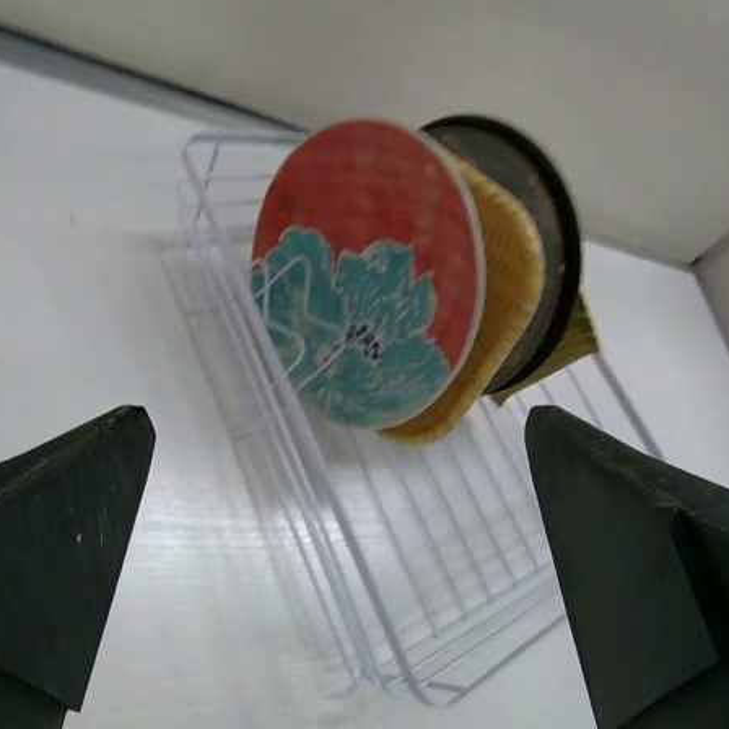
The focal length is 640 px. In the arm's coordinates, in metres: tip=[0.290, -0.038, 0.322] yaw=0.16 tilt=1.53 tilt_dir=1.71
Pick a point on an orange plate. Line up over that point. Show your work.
Orange plate: at (492, 331)
Going straight down, the gripper lands at: (111, 652)
Gap right in the picture ≈ 0.172 m
Gap up in the picture ≈ 0.178 m
Picture right, in the arm's axes = (cos(yaw), sin(yaw)) = (cos(0.16), sin(0.16)) = (0.987, 0.159)
Picture up, in the arm's axes = (-sin(yaw), cos(yaw)) = (-0.159, 0.987)
Move = gap right × picture right + gap up × picture up = 0.172 × (0.987, 0.159) + 0.178 × (-0.159, 0.987) = (0.141, 0.203) m
Goal = tip + move = (0.290, -0.038) + (0.141, 0.203) = (0.431, 0.165) m
Length of the move = √(0.141² + 0.203²) = 0.247 m
Lined up before moving (within 0.02 m)? 0.247 ≥ 0.02, so no
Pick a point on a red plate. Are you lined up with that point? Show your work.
Red plate: at (365, 298)
Going straight down, the gripper lands at: (111, 652)
Gap right in the picture ≈ 0.102 m
Gap up in the picture ≈ 0.210 m
Picture right, in the arm's axes = (cos(yaw), sin(yaw)) = (cos(0.16), sin(0.16)) = (0.987, 0.159)
Picture up, in the arm's axes = (-sin(yaw), cos(yaw)) = (-0.159, 0.987)
Move = gap right × picture right + gap up × picture up = 0.102 × (0.987, 0.159) + 0.210 × (-0.159, 0.987) = (0.067, 0.223) m
Goal = tip + move = (0.290, -0.038) + (0.067, 0.223) = (0.357, 0.185) m
Length of the move = √(0.067² + 0.223²) = 0.233 m
Lined up (within 0.02 m)? 0.233 ≥ 0.02, so no
